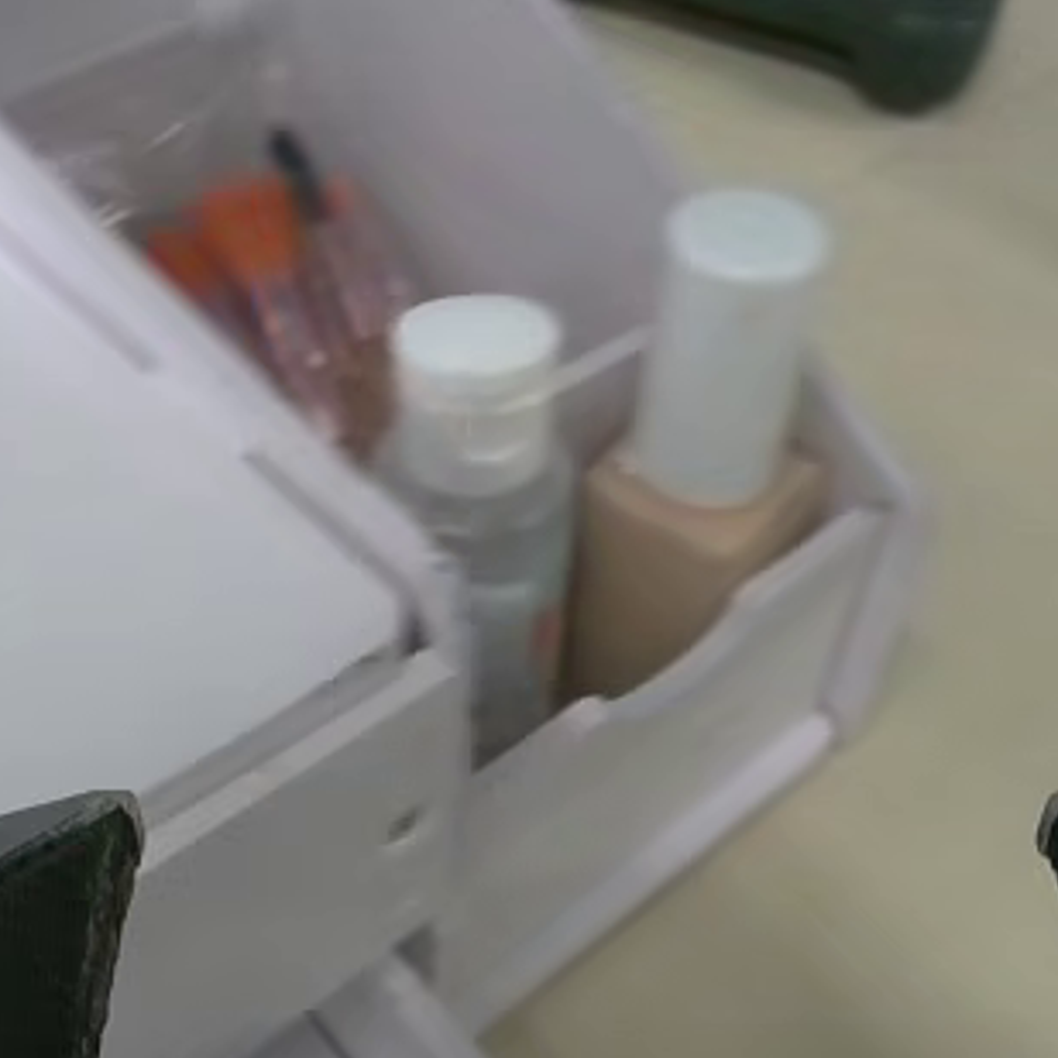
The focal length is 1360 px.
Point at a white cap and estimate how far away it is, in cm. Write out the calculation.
Location: (750, 252)
Opposite edges: (703, 502), (756, 190)
Size in pixels = sqrt((756 - 703)^2 + (502 - 190)^2) = 316 px
Real size: about 5.0 cm
Distance from the camera = focal length * real size / size in pixels = 1360 * 5.0 / 316 = 21.5 cm
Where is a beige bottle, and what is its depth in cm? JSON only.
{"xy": [702, 496], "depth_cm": 23.2}
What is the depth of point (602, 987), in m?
0.25
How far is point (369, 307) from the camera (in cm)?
29.0
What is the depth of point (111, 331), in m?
0.18
